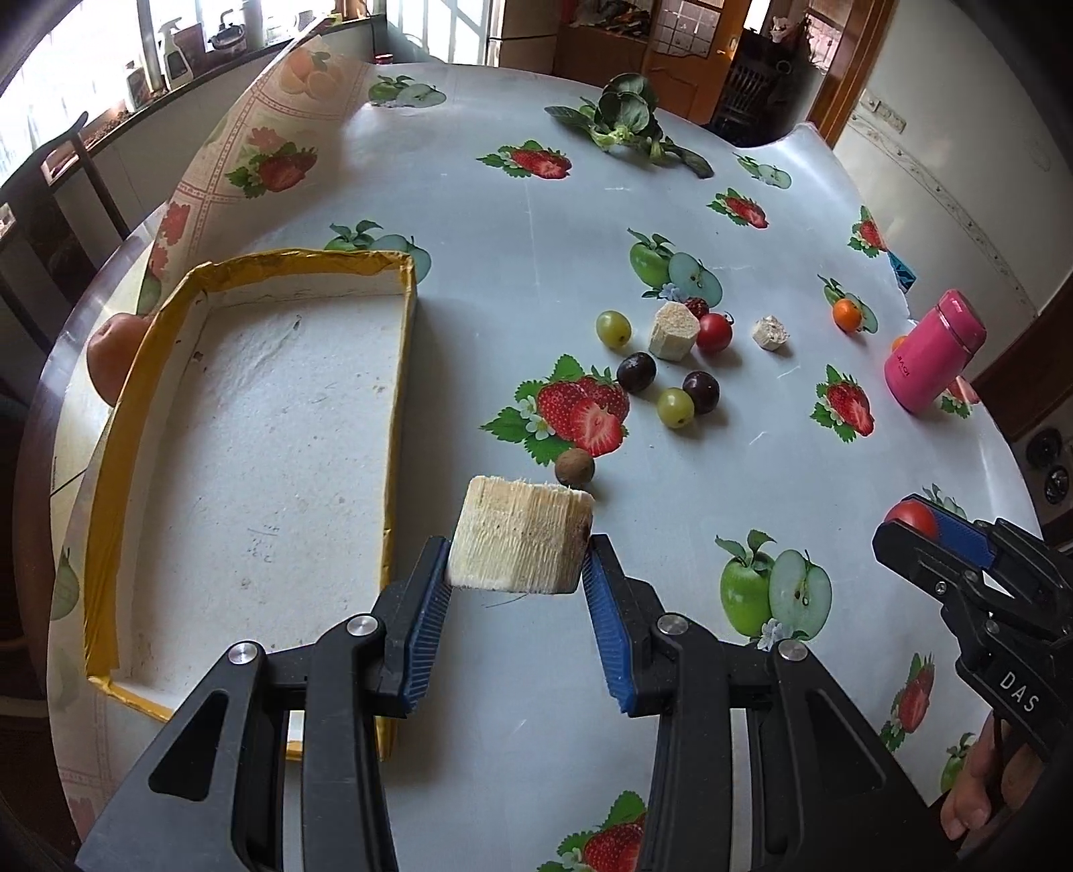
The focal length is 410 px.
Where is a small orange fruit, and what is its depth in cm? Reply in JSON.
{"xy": [847, 316], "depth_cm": 31.3}
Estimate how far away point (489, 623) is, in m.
0.194
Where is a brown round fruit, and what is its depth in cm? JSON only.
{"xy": [575, 467], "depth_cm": 21.8}
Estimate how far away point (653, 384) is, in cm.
27.3
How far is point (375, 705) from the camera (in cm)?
6.7
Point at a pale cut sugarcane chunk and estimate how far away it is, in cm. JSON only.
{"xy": [520, 534], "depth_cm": 10.1}
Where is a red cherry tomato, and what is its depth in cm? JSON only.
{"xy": [717, 331], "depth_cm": 27.5}
